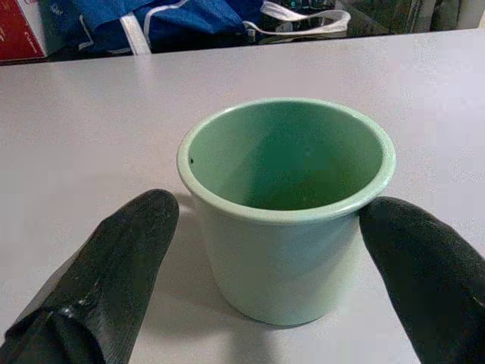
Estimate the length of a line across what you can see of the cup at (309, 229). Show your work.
Physical size ≈ 10.2 cm
Edge pixels: (265, 99), (335, 305)
Size in pixels = √((335 − 265)² + (305 − 99)²) = 218 px
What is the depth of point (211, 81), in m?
0.40
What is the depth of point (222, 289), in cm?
14.9
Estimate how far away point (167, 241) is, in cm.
9.8
